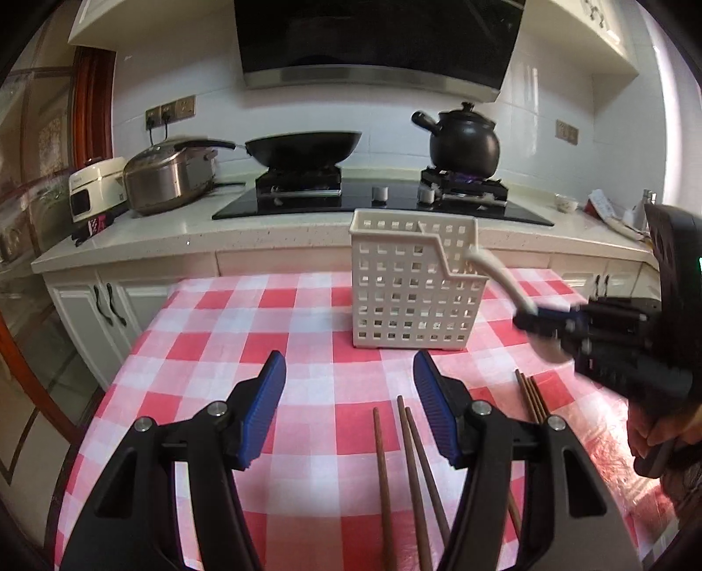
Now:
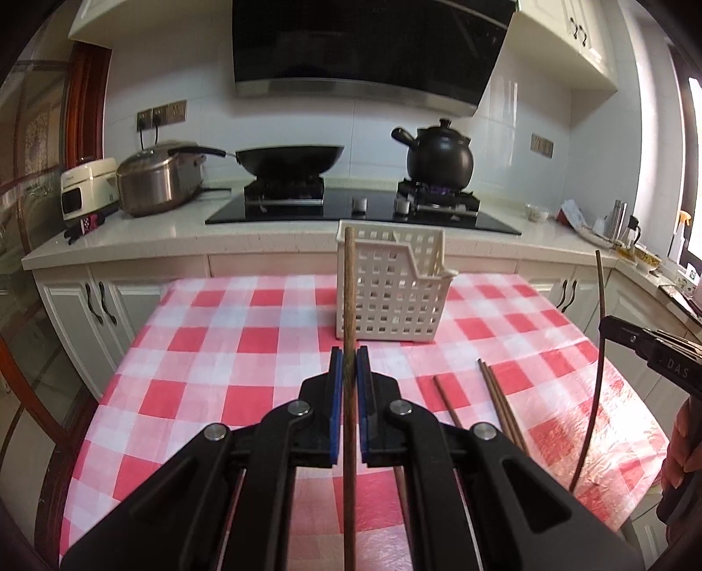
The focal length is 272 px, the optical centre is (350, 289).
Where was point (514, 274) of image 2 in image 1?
[548, 269]
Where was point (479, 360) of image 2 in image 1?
[517, 371]
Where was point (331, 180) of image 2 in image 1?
[350, 170]
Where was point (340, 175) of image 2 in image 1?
[359, 166]
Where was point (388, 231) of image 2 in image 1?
[412, 221]
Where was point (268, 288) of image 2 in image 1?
[280, 287]
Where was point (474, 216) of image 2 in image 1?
[502, 206]
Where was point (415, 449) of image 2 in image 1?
on the gripper
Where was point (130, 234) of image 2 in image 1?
[136, 233]
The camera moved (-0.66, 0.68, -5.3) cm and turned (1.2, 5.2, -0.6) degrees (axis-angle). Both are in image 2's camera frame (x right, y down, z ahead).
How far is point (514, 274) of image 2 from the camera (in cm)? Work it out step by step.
In image 1: (548, 269)
Lens distortion: too large to triangulate
Depth ≈ 62.1 cm
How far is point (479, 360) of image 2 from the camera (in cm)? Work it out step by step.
In image 1: (517, 371)
Lens distortion: too large to triangulate
Depth ≈ 33.9 cm
